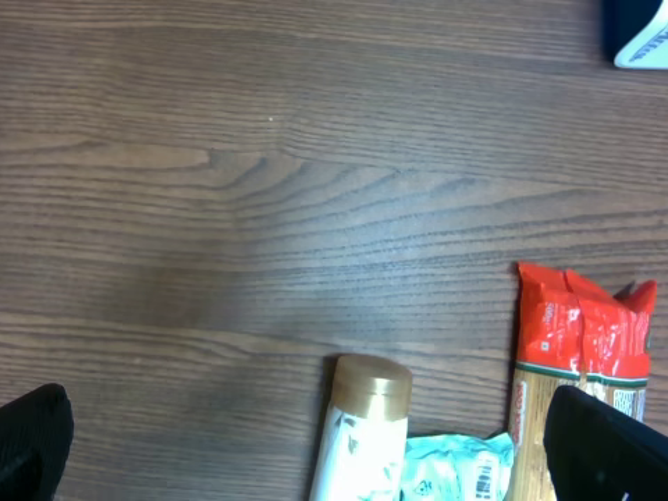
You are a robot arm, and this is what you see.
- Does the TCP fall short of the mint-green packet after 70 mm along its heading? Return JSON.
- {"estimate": true}
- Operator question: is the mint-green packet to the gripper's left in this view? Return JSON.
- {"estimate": false}
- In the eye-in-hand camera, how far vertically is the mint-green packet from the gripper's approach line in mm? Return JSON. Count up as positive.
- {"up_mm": -172}
